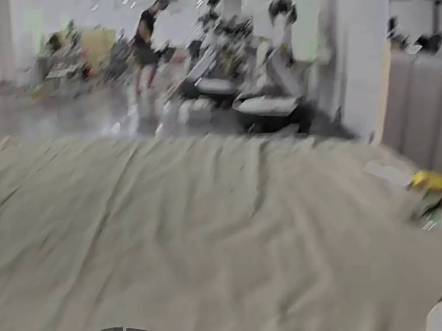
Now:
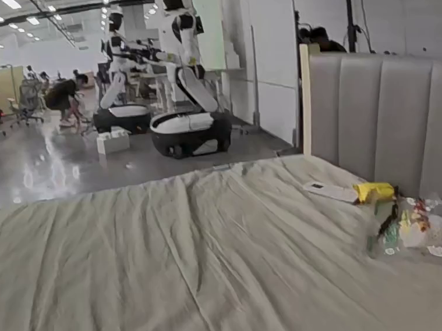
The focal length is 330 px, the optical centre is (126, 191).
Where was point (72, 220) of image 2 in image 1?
[152, 152]
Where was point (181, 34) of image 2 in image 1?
[275, 19]
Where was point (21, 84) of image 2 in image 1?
[112, 46]
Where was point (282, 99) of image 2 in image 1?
[366, 100]
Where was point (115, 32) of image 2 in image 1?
[212, 7]
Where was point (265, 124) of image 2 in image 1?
[347, 121]
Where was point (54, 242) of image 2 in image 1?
[134, 163]
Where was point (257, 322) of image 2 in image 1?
[299, 244]
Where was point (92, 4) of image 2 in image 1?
out of view
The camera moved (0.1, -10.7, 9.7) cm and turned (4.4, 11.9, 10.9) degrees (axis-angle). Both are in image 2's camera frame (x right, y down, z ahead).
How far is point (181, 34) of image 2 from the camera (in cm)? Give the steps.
In image 1: (275, 19)
Lens distortion: too large to triangulate
Estimated depth ≈ 248.9 cm
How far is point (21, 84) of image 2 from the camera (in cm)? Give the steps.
In image 1: (112, 46)
Lens distortion: too large to triangulate
Estimated depth ≈ 639.2 cm
